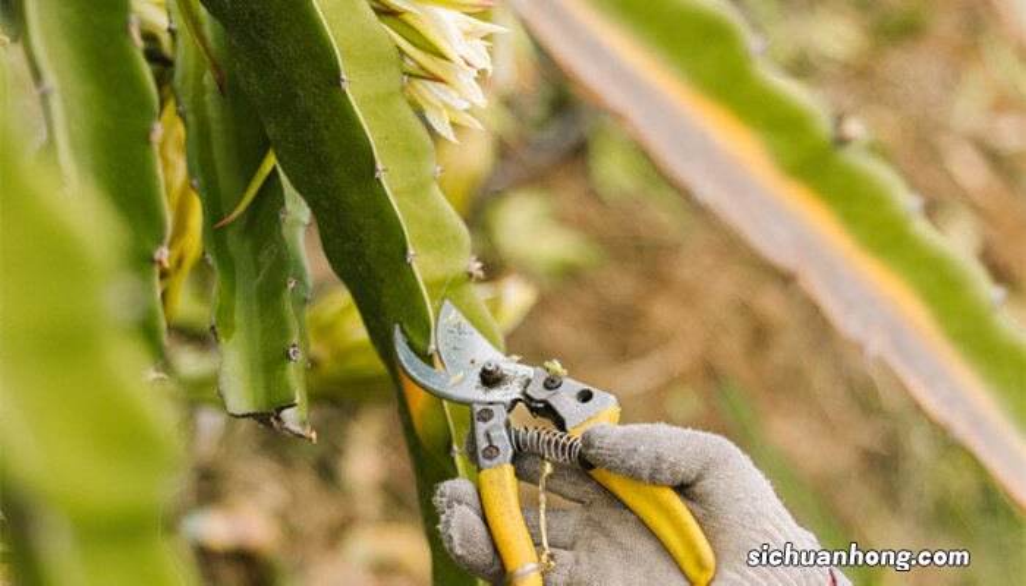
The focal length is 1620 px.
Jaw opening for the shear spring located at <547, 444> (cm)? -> 1.3
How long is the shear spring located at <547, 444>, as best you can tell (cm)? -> 3.1
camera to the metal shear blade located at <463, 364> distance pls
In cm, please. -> 75.7
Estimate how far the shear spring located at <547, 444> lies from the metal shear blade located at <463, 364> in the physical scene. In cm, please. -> 6.4
